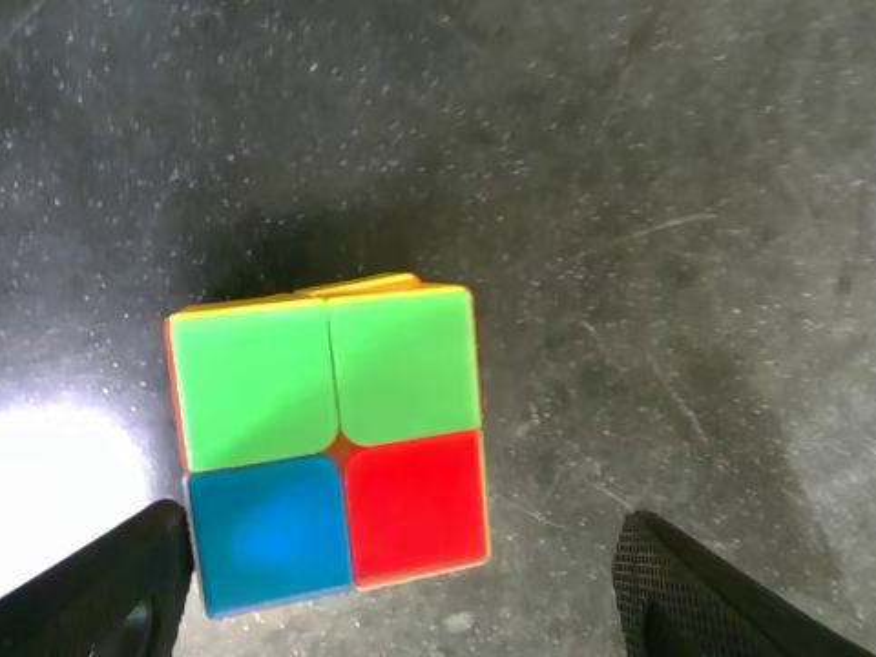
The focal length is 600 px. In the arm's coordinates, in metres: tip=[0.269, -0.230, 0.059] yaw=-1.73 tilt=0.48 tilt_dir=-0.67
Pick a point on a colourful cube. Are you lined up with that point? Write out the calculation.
Colourful cube: at (325, 438)
Where the gripper would land: (405, 517)
Gap right in the picture ≈ -0.013 m
Gap up in the picture ≈ 0.014 m
Picture right, in the arm's axes = (cos(yaw), sin(yaw)) = (cos(-1.73), sin(-1.73)) = (-0.159, -0.987)
Picture up, in the arm's axes = (-sin(yaw), cos(yaw)) = (0.987, -0.159)
Move = gap right * picture right + gap up * picture up = -0.013 * (-0.159, -0.987) + 0.014 * (0.987, -0.159) = (0.016, 0.011) m
Goal = tip + move = (0.269, -0.230) + (0.016, 0.011) = (0.285, -0.219) m
Distance to move = sqrt(0.016^2 + 0.011^2) = 0.019 m
Lined up (within 0.02 m)? 0.019 < 0.02, so yes
